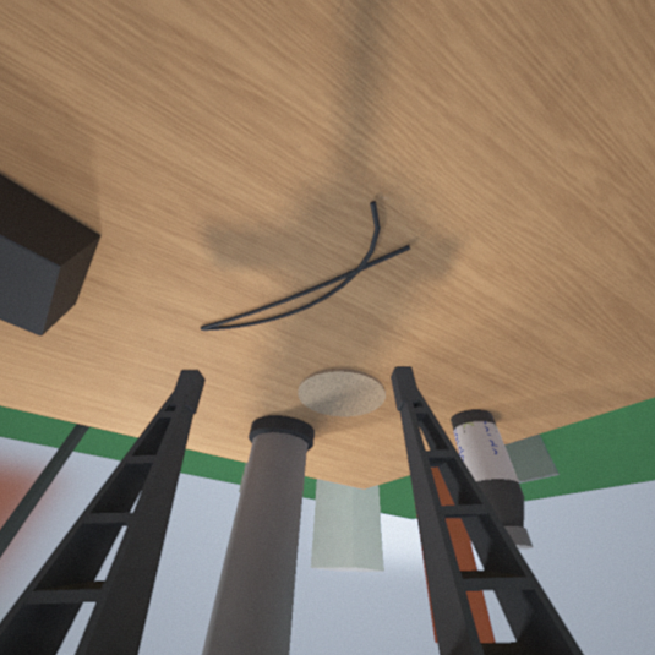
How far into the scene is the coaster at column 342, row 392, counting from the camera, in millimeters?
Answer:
The depth is 289 millimeters.
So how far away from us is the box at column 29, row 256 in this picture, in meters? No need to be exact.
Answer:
The depth is 0.14 meters.
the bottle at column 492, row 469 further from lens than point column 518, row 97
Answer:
Yes.
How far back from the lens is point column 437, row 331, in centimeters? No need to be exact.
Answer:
Its depth is about 22 centimeters.
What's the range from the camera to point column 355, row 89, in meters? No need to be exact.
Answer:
About 0.12 meters.
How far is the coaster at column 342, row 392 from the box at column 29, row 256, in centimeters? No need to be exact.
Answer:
They're about 25 centimeters apart.
